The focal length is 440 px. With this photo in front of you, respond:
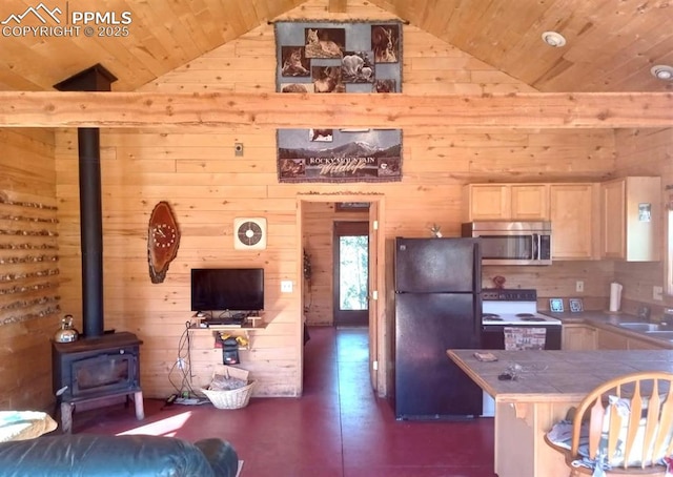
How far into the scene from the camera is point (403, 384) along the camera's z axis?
398cm

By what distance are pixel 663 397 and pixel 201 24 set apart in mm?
4216

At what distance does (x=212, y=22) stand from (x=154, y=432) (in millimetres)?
3594

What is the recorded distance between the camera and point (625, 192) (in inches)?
154

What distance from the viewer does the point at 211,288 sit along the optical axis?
4336 millimetres

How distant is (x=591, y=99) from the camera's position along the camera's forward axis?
291cm

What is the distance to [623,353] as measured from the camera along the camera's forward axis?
9.11 feet

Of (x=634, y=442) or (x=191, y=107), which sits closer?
(x=634, y=442)

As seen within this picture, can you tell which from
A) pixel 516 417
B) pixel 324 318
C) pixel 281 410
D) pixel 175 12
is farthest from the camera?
pixel 324 318

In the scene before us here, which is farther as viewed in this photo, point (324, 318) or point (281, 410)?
point (324, 318)

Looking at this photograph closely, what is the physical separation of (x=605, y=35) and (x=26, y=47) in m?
4.17

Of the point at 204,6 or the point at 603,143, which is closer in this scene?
the point at 204,6

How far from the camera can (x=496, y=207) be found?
427 centimetres

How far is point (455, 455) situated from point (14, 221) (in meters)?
4.01

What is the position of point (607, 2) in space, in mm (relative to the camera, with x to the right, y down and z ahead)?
(1770, -1543, 2893)

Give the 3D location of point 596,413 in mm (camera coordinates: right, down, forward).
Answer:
(1075, 723, 1827)

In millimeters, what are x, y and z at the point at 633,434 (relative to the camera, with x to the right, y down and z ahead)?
(1218, 804, 1814)

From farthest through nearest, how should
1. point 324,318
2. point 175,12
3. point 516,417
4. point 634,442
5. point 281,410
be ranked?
point 324,318 → point 281,410 → point 175,12 → point 516,417 → point 634,442

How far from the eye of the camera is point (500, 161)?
179 inches

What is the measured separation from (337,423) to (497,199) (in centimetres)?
257

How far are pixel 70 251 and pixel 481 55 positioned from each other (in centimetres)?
454

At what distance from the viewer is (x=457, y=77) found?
14.7 ft

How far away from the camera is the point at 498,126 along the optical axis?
9.74ft
